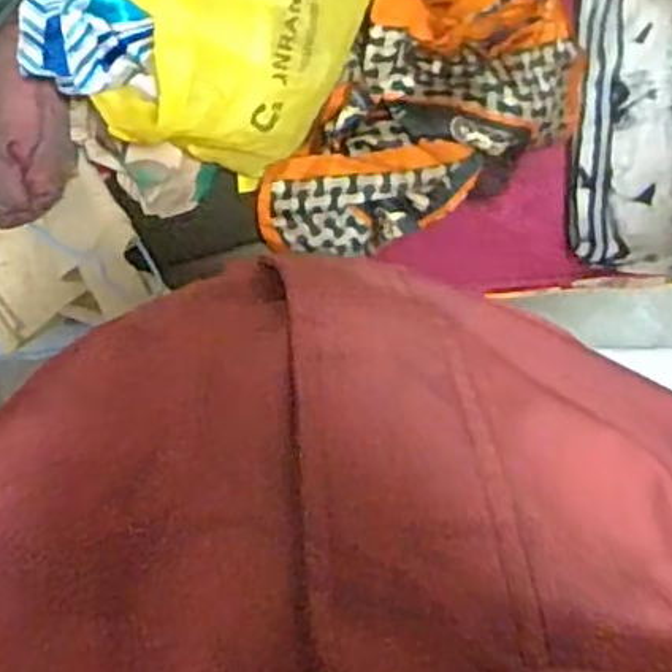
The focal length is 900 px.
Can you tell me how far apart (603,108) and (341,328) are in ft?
2.448

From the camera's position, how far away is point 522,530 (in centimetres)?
24.0

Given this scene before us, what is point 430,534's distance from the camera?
0.764ft

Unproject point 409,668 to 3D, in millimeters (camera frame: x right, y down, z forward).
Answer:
(16, 74, 211)

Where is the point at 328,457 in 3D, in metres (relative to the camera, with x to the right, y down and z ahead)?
(-0.002, 0.032, 0.244)

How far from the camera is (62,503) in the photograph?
0.690 feet

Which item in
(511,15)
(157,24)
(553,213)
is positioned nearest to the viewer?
(157,24)

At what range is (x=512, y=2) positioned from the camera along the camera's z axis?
81.9 centimetres

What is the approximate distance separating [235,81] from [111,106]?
0.103 meters

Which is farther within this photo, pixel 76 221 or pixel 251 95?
pixel 76 221

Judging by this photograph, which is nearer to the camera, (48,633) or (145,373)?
(48,633)

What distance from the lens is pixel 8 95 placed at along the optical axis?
75.9 cm

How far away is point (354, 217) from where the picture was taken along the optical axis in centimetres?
84.4

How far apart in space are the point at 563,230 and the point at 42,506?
0.785 m

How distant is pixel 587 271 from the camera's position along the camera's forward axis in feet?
3.031

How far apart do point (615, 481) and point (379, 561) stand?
0.080 m

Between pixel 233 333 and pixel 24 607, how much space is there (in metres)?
0.105

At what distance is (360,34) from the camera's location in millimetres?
808

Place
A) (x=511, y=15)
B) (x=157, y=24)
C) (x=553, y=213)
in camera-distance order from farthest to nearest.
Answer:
(x=553, y=213) → (x=511, y=15) → (x=157, y=24)

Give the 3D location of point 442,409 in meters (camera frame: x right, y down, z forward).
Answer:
(0.030, 0.020, 0.261)

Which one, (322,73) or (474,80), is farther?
(474,80)

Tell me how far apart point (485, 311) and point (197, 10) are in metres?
0.473

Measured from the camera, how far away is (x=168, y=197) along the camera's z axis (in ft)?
2.685
